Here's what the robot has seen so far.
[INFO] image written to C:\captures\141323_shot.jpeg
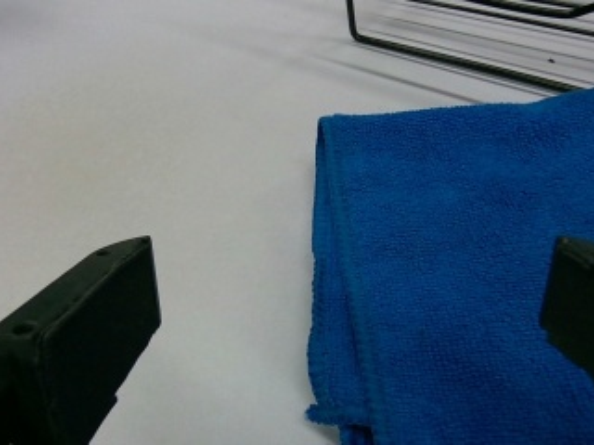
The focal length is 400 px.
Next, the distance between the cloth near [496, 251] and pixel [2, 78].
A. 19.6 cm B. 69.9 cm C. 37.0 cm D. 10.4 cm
C
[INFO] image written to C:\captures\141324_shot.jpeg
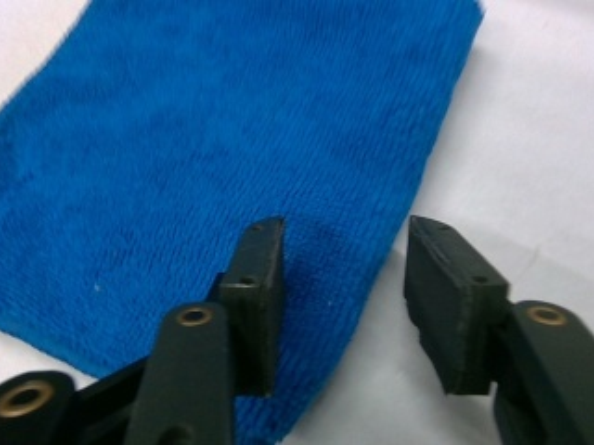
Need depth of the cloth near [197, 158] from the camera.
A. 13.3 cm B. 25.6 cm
A
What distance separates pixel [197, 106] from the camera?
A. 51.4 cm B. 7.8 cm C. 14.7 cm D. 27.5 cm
C
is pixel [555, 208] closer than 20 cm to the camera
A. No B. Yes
B
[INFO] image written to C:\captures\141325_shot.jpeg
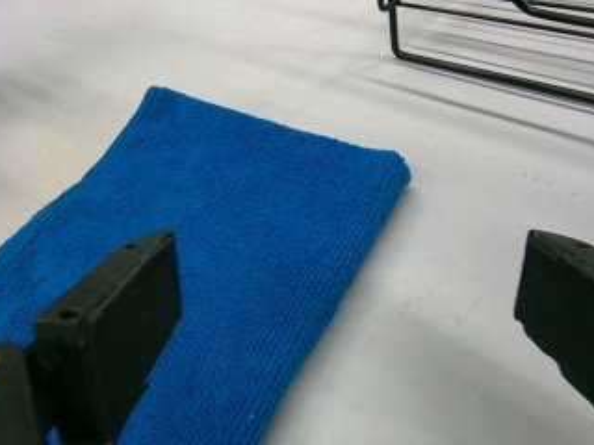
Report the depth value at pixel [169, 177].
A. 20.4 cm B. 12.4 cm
A
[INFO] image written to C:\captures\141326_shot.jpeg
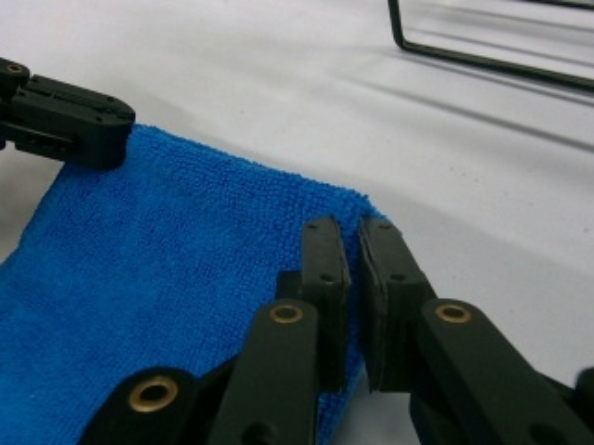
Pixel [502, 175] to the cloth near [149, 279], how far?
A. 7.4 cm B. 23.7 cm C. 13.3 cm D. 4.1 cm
C
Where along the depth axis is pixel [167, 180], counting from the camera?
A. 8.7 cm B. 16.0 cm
B
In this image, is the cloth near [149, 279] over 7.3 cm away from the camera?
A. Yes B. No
A
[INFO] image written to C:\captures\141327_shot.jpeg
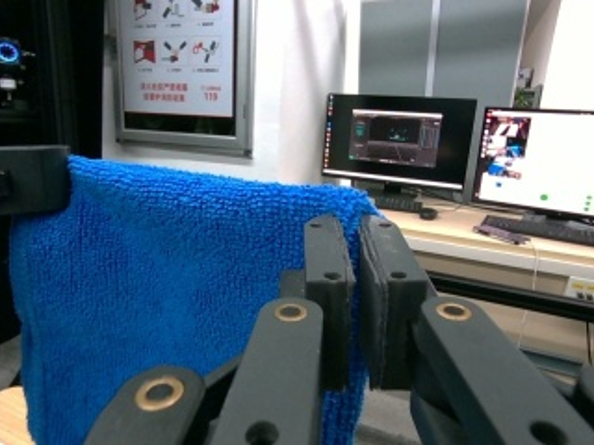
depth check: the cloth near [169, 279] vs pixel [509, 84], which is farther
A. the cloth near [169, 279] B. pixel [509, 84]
B
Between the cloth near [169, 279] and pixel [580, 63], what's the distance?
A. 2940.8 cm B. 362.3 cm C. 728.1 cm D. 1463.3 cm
B
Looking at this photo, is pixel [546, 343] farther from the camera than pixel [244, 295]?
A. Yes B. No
A
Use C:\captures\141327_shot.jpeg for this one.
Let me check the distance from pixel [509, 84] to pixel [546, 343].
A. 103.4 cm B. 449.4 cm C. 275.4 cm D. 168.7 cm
A
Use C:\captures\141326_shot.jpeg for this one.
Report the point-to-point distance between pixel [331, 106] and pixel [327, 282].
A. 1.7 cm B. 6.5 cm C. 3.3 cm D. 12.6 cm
D
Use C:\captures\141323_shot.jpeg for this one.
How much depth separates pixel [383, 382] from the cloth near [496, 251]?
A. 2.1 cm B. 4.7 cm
A
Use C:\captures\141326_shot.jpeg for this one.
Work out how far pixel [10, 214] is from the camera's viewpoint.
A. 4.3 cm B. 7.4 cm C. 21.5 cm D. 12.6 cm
C
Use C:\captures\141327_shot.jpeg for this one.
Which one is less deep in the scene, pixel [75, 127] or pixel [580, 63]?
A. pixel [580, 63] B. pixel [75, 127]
B
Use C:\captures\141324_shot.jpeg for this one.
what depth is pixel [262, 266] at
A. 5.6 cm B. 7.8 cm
B
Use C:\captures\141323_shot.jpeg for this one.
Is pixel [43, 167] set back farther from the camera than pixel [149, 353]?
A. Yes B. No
A
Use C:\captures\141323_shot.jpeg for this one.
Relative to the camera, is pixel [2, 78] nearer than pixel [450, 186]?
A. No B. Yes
A
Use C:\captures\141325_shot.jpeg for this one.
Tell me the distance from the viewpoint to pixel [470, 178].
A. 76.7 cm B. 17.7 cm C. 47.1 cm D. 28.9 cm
B
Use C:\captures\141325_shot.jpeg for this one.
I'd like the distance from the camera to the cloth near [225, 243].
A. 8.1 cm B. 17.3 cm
B
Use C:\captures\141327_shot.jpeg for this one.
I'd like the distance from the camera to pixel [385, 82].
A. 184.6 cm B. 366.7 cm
A
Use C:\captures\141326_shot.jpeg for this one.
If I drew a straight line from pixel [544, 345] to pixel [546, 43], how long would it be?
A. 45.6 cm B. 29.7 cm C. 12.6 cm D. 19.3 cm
C
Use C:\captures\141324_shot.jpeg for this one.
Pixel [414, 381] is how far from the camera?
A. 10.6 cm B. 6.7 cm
A
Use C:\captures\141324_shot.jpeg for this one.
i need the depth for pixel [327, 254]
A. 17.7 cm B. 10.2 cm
B
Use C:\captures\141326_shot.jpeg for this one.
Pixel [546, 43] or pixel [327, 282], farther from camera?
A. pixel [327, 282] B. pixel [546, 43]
B
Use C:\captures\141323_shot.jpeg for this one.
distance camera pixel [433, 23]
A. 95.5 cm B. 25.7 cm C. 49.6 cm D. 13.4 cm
B
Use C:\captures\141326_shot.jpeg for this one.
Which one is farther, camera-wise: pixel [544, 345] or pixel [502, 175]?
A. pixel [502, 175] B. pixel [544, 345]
A
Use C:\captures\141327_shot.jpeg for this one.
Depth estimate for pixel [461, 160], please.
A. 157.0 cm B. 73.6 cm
A
